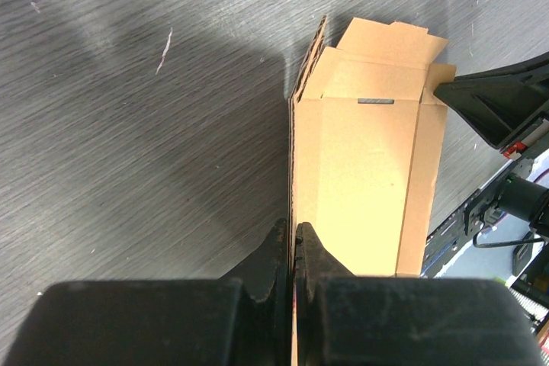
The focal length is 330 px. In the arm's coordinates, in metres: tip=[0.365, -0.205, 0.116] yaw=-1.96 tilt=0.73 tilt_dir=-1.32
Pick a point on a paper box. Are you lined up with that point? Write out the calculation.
Paper box: pixel (361, 168)
Where the gripper would land if lowered vertically: (206, 158)
Offset right in the picture ≈ 0.133 m
Offset up in the picture ≈ -0.035 m
Picture right, in the arm's axes = (cos(yaw), sin(yaw)) = (cos(-1.96), sin(-1.96)) = (-0.379, -0.925)
Picture up, in the arm's axes = (-sin(yaw), cos(yaw)) = (0.925, -0.379)
Move = offset right × picture right + offset up × picture up = 0.133 × (-0.379, -0.925) + (-0.035) × (0.925, -0.379) = (-0.083, -0.110) m
Target = tip + move = (0.365, -0.205) + (-0.083, -0.110) = (0.282, -0.315) m
Distance to move = √((-0.083)² + (-0.110)²) = 0.138 m
Lined up (within 0.02 m)? 0.138 ≥ 0.02, so no
